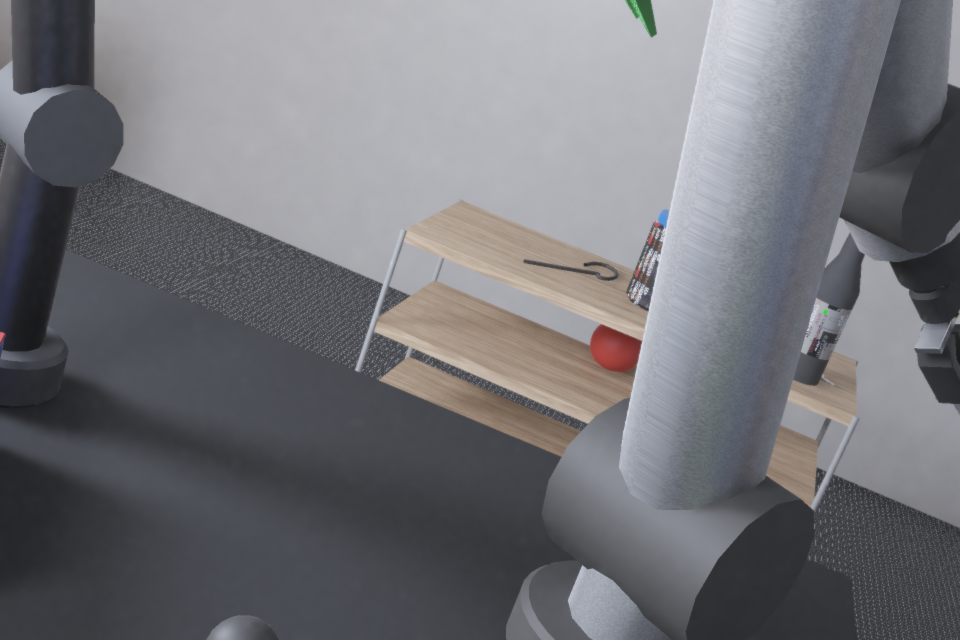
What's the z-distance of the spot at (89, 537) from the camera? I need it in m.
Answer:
I'd say 0.74 m.
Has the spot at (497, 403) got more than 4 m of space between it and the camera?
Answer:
No
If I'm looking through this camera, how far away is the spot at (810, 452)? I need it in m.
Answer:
The depth is 1.91 m.
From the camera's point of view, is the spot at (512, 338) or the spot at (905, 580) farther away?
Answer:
The spot at (905, 580) is farther.
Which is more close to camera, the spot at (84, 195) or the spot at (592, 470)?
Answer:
The closer one is the spot at (592, 470).
